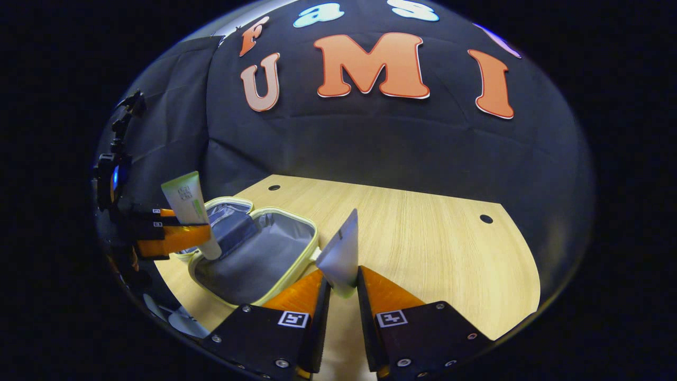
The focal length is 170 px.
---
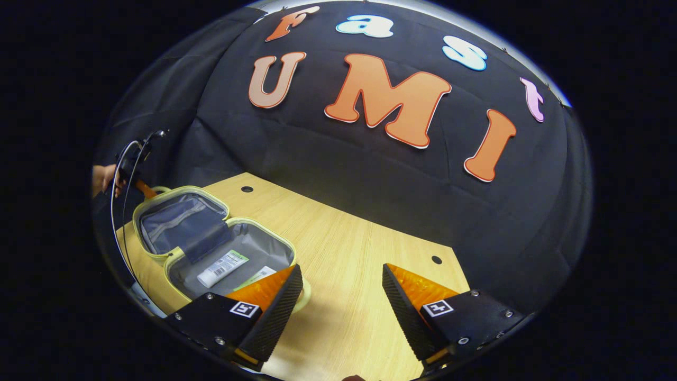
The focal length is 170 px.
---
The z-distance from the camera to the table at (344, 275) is 0.411 m.
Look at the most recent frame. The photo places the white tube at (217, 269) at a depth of 0.250 m.
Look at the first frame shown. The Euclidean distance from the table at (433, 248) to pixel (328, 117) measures 0.583 m.
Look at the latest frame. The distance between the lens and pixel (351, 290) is 0.367 m.
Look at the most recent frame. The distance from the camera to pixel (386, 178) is 0.596 m.
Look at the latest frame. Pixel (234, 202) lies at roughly 0.551 m from the camera.
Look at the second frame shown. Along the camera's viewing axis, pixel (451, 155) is 0.478 m out.
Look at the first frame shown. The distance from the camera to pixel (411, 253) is 0.364 m.
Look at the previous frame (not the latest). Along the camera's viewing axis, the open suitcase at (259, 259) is 0.334 m out.
